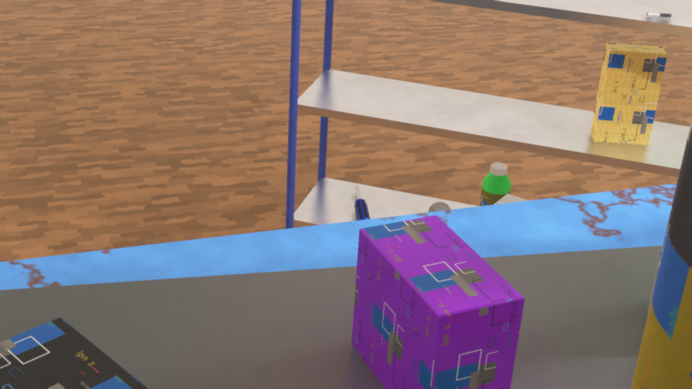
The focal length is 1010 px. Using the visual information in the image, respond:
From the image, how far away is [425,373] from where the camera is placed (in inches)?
18.82

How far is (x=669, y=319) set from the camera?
364mm

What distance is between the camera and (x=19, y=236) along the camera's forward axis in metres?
2.19

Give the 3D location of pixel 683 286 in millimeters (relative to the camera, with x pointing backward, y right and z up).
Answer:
(-353, 118, -32)

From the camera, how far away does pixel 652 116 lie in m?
1.62

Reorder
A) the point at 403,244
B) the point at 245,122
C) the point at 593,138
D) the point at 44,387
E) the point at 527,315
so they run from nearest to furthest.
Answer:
the point at 44,387
the point at 403,244
the point at 527,315
the point at 593,138
the point at 245,122

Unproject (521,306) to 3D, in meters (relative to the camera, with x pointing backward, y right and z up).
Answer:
(-0.476, 0.083, -0.053)

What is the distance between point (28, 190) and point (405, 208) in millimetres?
991

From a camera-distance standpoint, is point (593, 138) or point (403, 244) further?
point (593, 138)

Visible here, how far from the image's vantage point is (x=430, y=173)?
2.58 m

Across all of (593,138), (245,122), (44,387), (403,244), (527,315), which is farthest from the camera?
(245,122)

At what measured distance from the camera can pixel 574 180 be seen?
2585 millimetres

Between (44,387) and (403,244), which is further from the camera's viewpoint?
(403,244)

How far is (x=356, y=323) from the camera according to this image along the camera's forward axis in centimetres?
54.7

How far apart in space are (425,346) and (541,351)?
4.54 inches

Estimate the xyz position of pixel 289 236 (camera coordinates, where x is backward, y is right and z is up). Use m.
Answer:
(-0.662, -0.037, -0.028)

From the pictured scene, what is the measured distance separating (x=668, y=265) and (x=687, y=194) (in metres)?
0.03

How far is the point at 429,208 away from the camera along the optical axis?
1829 millimetres

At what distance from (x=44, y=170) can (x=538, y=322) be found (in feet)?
6.80

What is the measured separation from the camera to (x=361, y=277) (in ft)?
1.75

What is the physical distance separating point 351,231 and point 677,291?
0.33 m

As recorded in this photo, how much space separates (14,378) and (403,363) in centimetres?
18.9
